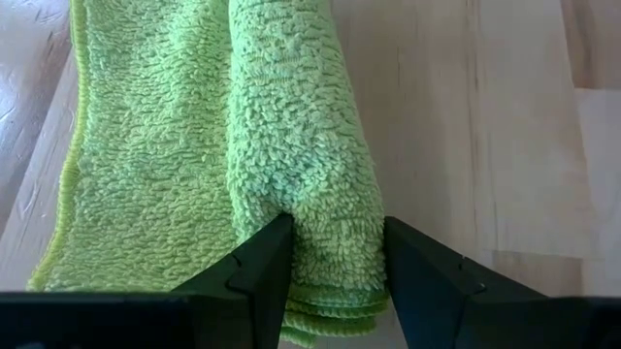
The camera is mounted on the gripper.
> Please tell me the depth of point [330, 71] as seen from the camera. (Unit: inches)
4.0 in
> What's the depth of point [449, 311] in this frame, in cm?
6.4 cm
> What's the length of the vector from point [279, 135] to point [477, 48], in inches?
4.0 in
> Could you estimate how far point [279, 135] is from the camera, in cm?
9.7 cm
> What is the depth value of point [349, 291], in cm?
9.0 cm
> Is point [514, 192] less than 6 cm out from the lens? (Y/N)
N
